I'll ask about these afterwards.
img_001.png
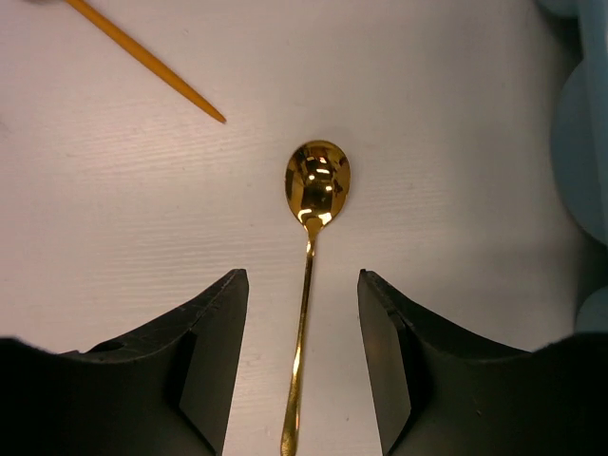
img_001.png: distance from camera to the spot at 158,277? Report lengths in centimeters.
24.3 cm.
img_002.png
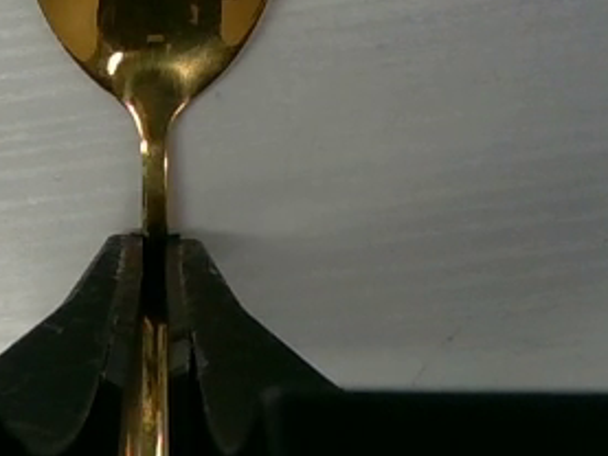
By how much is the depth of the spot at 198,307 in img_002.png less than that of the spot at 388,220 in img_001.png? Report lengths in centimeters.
13.1 cm.
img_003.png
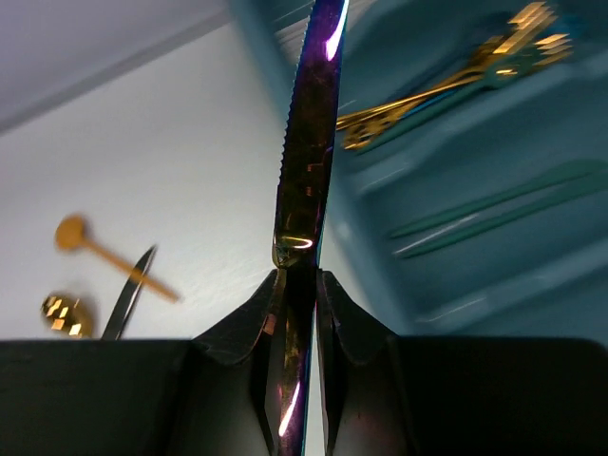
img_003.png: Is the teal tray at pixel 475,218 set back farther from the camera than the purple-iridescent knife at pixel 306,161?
Yes.
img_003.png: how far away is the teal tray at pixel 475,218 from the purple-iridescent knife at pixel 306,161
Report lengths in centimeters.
24.2 cm.
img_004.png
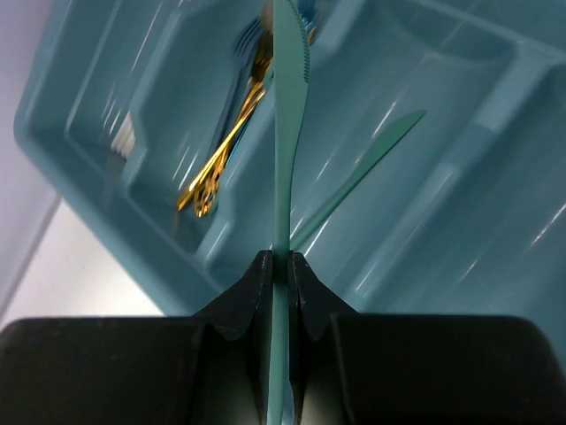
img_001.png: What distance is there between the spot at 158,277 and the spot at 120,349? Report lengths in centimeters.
18.2 cm.
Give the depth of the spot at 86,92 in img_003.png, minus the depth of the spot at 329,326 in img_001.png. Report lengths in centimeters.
21.5 cm.
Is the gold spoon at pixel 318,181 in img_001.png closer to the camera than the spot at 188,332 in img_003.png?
Yes.
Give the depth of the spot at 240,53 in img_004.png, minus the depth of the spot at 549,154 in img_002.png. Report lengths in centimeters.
16.5 cm.
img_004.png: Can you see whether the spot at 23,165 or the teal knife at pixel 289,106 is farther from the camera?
The spot at 23,165.
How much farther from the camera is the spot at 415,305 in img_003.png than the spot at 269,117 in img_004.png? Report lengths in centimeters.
4.1 cm.
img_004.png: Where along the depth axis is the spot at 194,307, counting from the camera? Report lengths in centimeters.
25.5 cm.
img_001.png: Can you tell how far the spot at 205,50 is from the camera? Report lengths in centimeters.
23.4 cm.
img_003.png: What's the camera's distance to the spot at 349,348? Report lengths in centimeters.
7.2 cm.
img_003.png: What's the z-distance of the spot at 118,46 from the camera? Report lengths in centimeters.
45.8 cm.
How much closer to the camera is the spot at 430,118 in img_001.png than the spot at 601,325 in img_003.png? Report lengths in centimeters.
4.6 cm.
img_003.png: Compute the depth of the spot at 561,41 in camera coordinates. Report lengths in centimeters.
31.7 cm.
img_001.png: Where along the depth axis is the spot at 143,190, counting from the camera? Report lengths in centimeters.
24.0 cm.
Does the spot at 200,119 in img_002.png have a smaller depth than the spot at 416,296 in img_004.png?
Yes.
